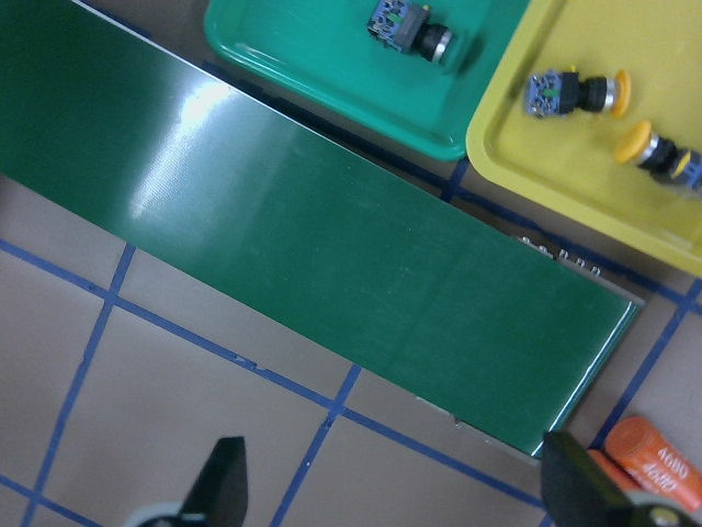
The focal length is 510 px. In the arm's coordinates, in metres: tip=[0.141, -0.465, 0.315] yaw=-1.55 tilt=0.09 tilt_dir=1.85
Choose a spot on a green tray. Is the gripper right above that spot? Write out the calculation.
Green tray: at (313, 46)
Spot straight below the gripper: (395, 300)
Gap right in the image ≈ -0.070 m
Gap up in the image ≈ 0.215 m
Image right, in the arm's axes = (cos(yaw), sin(yaw)) = (cos(-1.55), sin(-1.55)) = (0.021, -1.000)
Image up, in the arm's axes = (-sin(yaw), cos(yaw)) = (1.000, 0.021)
Move = gap right * image right + gap up * image up = -0.070 * (0.021, -1.000) + 0.215 * (1.000, 0.021) = (0.214, 0.075) m
Target = tip + move = (0.141, -0.465) + (0.214, 0.075) = (0.355, -0.390) m
Length of the move = sqrt(0.214^2 + 0.075^2) = 0.227 m
Lined up (within 0.02 m)? 0.227 >= 0.02, so no
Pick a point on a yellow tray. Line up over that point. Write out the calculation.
Yellow tray: at (556, 161)
Spot straight below the gripper: (395, 300)
Gap right in the image ≈ 0.143 m
Gap up in the image ≈ 0.111 m
Image right, in the arm's axes = (cos(yaw), sin(yaw)) = (cos(-1.55), sin(-1.55)) = (0.021, -1.000)
Image up, in the arm's axes = (-sin(yaw), cos(yaw)) = (1.000, 0.021)
Move = gap right * image right + gap up * image up = 0.143 * (0.021, -1.000) + 0.111 * (1.000, 0.021) = (0.114, -0.141) m
Target = tip + move = (0.141, -0.465) + (0.114, -0.141) = (0.255, -0.606) m
Length of the move = sqrt(0.114^2 + (-0.141)^2) = 0.181 m
Lined up already (within 0.02 m)? 0.181 >= 0.02, so no
